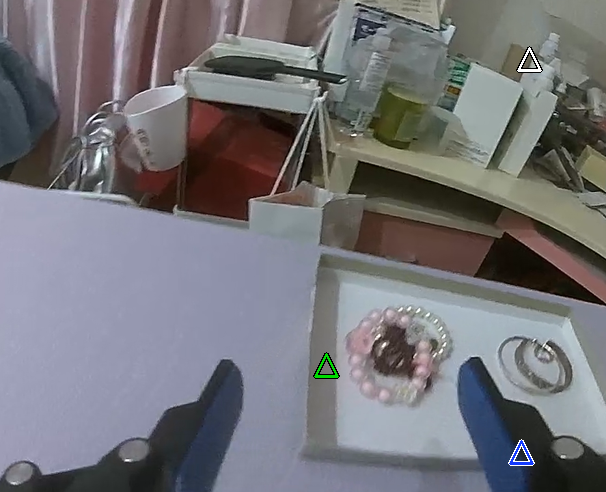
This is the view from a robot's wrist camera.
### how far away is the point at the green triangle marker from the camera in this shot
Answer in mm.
310mm

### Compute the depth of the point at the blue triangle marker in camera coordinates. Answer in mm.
67mm

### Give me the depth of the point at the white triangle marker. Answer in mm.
884mm

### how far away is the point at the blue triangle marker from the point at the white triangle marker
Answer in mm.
1104mm

